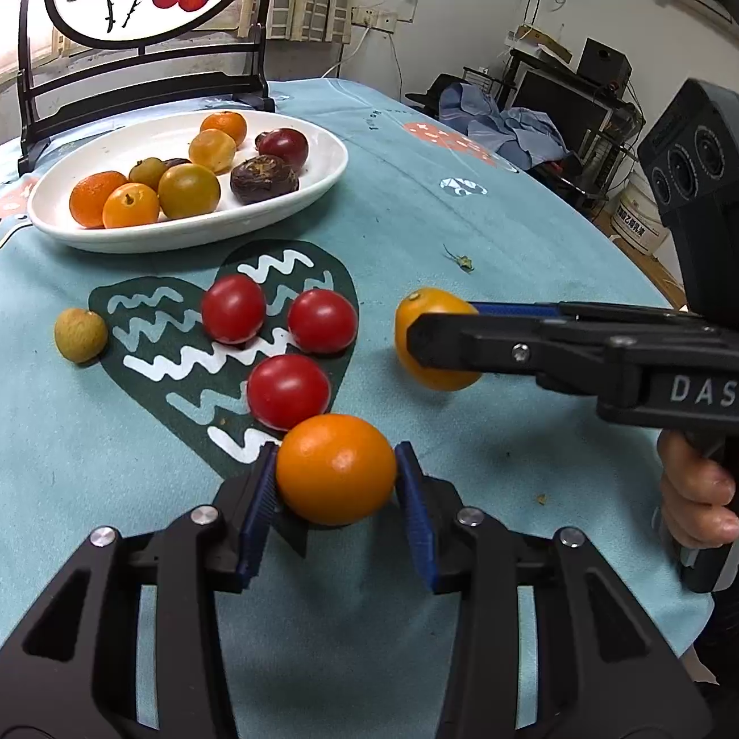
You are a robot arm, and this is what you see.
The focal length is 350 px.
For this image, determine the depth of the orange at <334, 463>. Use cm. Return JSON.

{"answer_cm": 9.7}

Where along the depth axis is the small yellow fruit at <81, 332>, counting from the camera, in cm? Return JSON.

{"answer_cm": 12.5}

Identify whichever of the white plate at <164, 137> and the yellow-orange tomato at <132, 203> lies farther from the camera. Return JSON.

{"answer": "white plate"}

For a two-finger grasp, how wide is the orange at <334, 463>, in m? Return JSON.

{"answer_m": 0.037}

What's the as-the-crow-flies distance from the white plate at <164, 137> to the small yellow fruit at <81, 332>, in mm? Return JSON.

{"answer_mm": 270}

